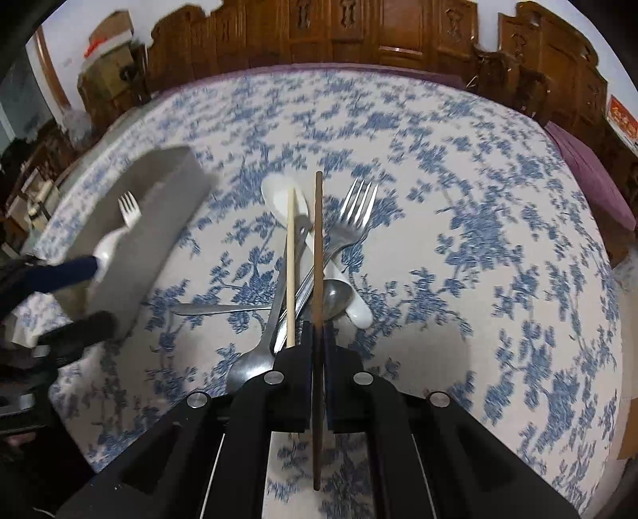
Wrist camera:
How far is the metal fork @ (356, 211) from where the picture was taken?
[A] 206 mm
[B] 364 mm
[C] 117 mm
A
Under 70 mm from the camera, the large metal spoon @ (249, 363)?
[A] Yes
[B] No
B
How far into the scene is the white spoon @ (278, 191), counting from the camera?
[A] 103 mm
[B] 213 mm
B
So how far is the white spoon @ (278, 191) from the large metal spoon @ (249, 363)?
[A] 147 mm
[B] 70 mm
A
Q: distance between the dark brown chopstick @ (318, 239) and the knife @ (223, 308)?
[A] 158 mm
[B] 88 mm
B
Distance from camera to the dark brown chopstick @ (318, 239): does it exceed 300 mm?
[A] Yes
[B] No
B
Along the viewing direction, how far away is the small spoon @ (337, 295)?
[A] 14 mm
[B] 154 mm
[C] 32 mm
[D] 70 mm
B
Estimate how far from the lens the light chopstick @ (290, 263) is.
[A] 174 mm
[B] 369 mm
A
